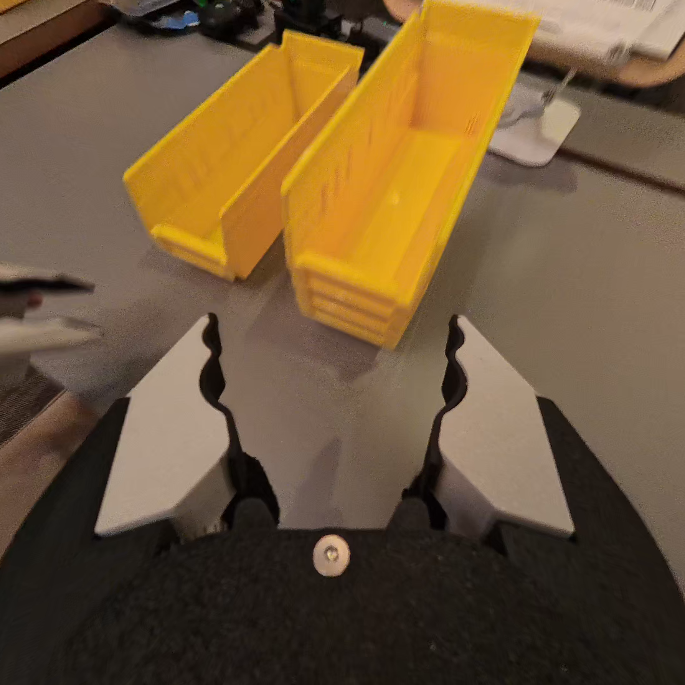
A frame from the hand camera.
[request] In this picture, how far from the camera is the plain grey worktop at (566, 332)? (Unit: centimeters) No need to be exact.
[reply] 32 centimeters from the camera.
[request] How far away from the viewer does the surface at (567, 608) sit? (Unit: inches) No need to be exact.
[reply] Roughly 2 inches.
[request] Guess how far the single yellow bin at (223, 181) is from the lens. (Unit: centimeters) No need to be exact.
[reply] It's about 36 centimeters away.
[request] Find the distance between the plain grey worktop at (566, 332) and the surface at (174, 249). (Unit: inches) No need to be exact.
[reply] roughly 16 inches
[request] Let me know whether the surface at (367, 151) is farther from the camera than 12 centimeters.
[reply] yes
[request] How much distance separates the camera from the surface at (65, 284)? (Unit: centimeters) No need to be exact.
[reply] Around 24 centimeters.
